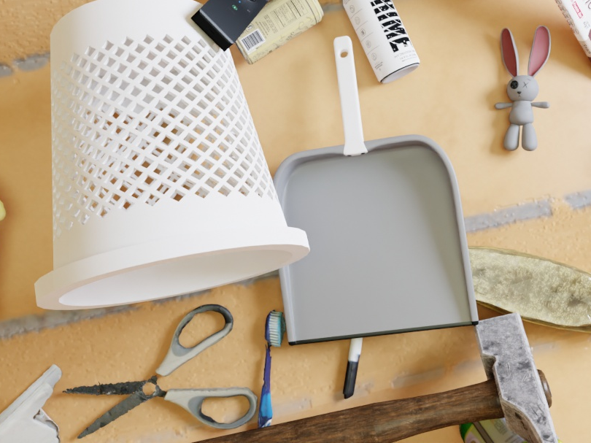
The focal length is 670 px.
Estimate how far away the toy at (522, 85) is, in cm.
60.8
